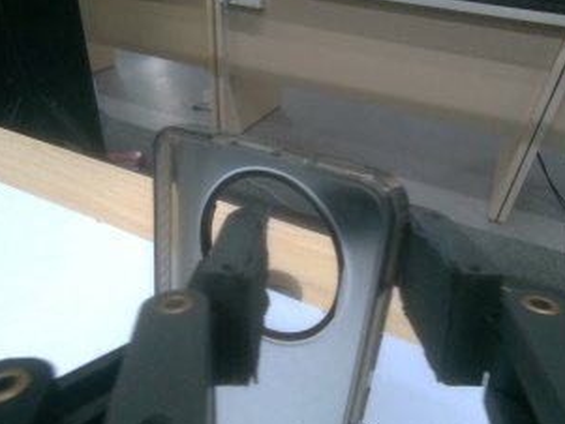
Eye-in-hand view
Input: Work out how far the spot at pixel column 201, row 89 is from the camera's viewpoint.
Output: approximately 240 centimeters
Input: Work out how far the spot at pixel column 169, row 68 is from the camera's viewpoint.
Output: approximately 267 centimeters
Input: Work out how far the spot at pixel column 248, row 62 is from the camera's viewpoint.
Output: approximately 160 centimeters
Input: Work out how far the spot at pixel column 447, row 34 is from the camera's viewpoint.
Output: approximately 125 centimeters
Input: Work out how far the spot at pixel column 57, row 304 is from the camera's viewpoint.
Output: approximately 27 centimeters
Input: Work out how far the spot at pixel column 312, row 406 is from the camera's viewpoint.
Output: approximately 13 centimeters
